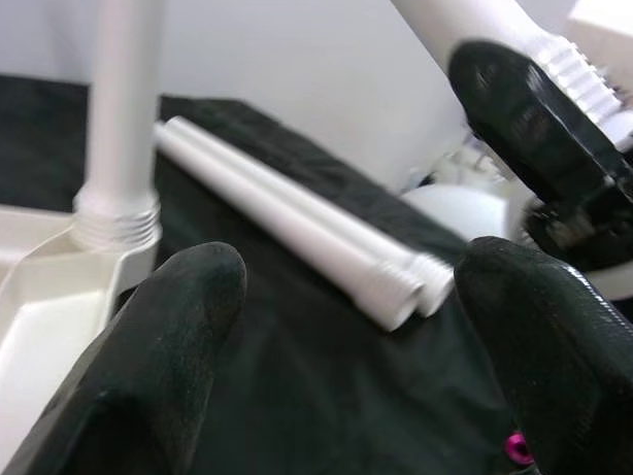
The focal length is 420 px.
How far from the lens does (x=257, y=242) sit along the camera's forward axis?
0.381 meters

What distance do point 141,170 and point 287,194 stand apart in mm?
178

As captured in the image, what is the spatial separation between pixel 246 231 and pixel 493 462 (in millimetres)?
269

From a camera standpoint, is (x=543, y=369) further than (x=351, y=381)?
No

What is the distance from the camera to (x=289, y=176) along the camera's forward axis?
20.55 inches

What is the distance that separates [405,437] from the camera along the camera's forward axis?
0.258 metres

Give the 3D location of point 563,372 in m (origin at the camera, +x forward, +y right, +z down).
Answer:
(0.064, 0.039, 0.021)

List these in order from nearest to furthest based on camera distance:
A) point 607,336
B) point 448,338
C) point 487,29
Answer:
point 607,336 → point 487,29 → point 448,338

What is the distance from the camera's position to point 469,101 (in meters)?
0.179

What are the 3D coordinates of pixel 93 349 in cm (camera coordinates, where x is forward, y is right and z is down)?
(6.0, -3.3, 1.7)

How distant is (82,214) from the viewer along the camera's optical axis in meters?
0.268

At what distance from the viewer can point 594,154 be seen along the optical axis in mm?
158

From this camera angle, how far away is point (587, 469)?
0.198ft

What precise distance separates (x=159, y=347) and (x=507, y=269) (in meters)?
0.064

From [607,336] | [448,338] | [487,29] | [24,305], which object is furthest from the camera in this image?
[448,338]

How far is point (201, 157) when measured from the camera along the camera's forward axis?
0.443 m

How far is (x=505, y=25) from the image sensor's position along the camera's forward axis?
0.595ft

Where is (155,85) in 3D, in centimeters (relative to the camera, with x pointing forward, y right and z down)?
(25.9, -10.3, -9.7)

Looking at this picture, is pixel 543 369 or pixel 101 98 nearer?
pixel 543 369

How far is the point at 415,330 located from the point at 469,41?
0.774ft

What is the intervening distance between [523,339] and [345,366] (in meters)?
0.230

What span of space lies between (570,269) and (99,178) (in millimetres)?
276

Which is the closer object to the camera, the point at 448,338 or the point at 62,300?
the point at 62,300
